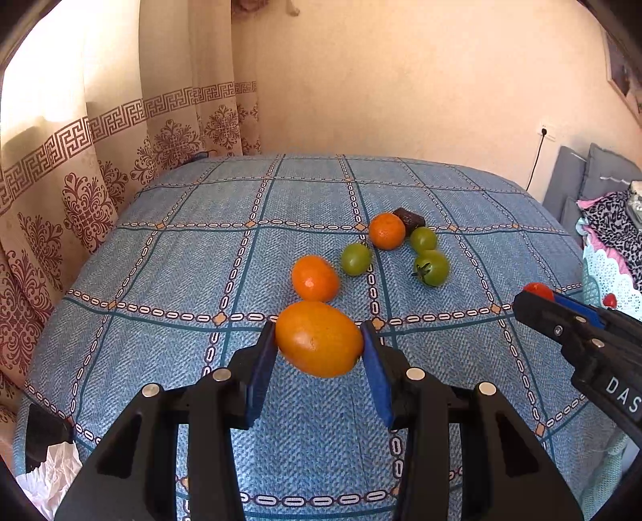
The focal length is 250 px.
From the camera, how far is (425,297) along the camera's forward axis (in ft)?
0.683

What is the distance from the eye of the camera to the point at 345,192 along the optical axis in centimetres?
34.0

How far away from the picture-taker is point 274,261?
0.757 ft

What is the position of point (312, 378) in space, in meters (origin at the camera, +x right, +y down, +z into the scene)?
(-0.004, 0.078, 0.155)

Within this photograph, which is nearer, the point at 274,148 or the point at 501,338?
the point at 501,338

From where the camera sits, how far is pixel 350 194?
33.6 centimetres

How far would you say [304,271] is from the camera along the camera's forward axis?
19.1cm

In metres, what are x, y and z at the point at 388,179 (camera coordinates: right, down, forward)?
(0.120, -0.146, 0.392)

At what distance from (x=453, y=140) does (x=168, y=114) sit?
3.820ft

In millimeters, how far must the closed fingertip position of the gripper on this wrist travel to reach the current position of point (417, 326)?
98

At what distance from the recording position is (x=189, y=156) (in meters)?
0.521

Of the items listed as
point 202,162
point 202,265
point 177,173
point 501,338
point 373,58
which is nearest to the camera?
point 501,338

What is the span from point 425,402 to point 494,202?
1.386ft

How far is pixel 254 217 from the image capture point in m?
0.287

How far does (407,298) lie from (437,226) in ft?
0.449

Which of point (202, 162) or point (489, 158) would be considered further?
point (489, 158)

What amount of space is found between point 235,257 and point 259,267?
32mm

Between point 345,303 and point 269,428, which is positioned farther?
point 345,303

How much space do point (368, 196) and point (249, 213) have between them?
16.5 cm

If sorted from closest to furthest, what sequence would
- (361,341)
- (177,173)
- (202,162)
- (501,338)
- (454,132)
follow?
(361,341), (501,338), (177,173), (202,162), (454,132)

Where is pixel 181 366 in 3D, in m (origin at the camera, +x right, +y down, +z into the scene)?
(-0.101, 0.075, 0.150)

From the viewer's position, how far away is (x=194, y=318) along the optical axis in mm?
182

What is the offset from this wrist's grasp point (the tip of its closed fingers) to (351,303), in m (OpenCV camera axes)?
(0.028, -0.002, 0.073)

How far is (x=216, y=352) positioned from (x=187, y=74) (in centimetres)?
60.0

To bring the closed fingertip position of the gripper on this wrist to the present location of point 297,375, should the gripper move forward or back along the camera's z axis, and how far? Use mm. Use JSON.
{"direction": "forward", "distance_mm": 25}

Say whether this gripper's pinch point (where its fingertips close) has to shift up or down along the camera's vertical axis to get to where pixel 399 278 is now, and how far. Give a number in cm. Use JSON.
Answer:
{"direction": "up", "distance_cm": 2.1}

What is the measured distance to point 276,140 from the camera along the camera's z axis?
1035 mm
